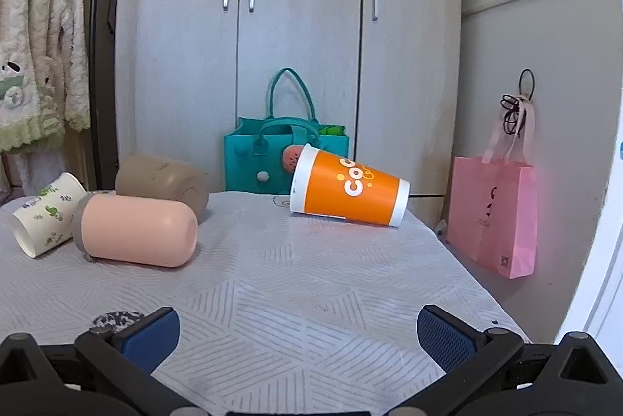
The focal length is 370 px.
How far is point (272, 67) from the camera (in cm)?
95.4
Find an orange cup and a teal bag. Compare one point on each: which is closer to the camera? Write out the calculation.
Orange cup: at (329, 185), depth ≈ 42.4 cm
Teal bag: at (254, 147), depth ≈ 83.2 cm
Depths: 42.4 < 83.2
Answer: orange cup
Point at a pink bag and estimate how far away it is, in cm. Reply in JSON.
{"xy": [492, 225], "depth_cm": 81.2}
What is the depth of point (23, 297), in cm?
24.9
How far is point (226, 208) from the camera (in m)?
0.468
